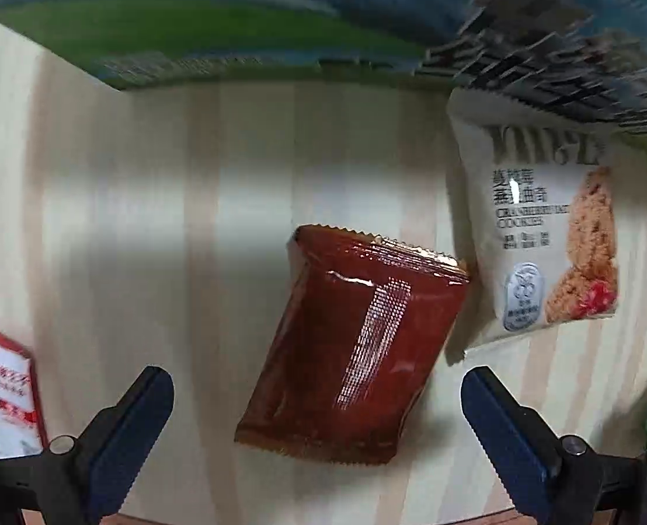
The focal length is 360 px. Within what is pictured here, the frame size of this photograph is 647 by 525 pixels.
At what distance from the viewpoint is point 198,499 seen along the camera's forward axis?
0.128m

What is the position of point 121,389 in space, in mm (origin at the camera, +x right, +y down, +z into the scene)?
(-81, 51, 121)

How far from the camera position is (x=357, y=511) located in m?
0.134

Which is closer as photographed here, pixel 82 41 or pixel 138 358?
pixel 82 41

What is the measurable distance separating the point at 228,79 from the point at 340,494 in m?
0.172

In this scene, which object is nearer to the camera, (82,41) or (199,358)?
(82,41)

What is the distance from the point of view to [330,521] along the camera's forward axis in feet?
0.438

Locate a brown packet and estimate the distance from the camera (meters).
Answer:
(351, 345), 0.119 meters

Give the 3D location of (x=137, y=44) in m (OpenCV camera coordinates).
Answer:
(-0.050, -0.059, 0.074)

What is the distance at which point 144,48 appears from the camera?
77 millimetres

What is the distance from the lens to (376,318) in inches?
4.64

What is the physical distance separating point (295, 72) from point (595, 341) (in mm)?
177

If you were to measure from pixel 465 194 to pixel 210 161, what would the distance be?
91 mm

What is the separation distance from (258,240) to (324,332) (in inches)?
1.48

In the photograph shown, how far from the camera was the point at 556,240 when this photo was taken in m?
0.114

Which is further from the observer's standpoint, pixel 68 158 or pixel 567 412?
pixel 567 412

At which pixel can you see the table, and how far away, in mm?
[197, 149], 114 mm

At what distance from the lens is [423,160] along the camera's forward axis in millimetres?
119

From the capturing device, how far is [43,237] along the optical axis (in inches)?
4.46
